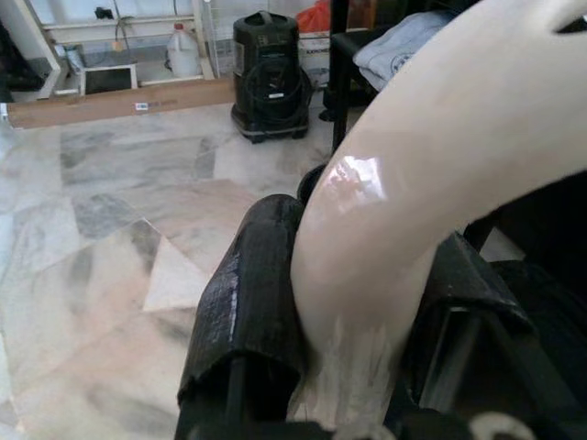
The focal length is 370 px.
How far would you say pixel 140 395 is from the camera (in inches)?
30.87

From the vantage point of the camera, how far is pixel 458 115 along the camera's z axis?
0.209ft

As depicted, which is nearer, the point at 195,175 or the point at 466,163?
the point at 466,163

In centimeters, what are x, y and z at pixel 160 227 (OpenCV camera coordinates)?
(-41.4, 4.1, 113.4)

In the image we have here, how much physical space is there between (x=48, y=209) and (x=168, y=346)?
27.29 inches

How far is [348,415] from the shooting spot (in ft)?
0.24

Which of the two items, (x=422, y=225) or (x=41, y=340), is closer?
(x=422, y=225)

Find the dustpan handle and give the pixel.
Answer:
[413, 182]

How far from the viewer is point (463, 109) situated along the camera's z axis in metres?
0.06

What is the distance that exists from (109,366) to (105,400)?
0.238 ft

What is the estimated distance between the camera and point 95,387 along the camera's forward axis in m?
0.80

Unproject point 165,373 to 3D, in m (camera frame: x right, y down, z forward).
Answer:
(-0.288, 0.353, 0.815)

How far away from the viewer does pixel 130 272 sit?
1.01m

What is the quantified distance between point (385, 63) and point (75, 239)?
98.8cm

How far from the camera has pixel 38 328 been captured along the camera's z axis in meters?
0.89

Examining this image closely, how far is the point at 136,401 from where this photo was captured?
777 mm

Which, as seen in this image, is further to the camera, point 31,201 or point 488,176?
point 31,201
